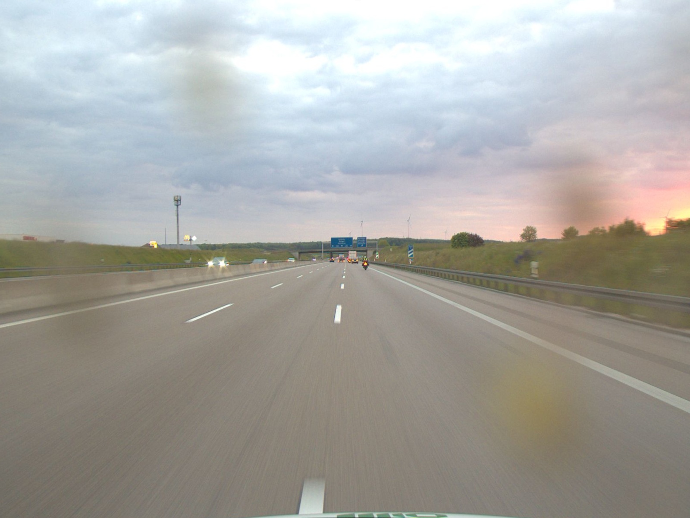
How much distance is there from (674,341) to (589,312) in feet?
22.5

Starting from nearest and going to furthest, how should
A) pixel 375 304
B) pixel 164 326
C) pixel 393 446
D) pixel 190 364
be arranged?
pixel 393 446 → pixel 190 364 → pixel 164 326 → pixel 375 304

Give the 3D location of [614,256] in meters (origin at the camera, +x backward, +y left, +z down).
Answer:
(-26.12, -10.17, -0.09)

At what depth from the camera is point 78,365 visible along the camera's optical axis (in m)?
9.55

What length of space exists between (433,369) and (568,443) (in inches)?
145

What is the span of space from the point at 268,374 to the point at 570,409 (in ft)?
12.4

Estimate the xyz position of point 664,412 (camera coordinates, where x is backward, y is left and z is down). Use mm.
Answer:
(-6790, -3134, 1430)

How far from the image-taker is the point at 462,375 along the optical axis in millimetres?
8831

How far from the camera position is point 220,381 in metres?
8.44

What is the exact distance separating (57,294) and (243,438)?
55.7 ft

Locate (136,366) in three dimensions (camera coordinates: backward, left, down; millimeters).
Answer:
(-9476, 2830, 1383)

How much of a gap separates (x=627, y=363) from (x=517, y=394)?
10.5ft

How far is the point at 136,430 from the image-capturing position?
6042 millimetres

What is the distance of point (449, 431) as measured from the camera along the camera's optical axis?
600 centimetres

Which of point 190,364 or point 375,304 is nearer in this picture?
point 190,364

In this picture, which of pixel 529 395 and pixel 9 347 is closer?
pixel 529 395

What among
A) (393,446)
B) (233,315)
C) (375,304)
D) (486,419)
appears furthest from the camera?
(375,304)

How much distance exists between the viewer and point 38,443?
224 inches

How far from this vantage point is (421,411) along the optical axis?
6.83m

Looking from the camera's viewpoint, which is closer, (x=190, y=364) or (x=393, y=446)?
(x=393, y=446)

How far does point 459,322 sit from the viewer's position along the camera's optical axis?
16.0m

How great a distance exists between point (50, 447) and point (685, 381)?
7.16m

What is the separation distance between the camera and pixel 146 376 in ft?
28.8
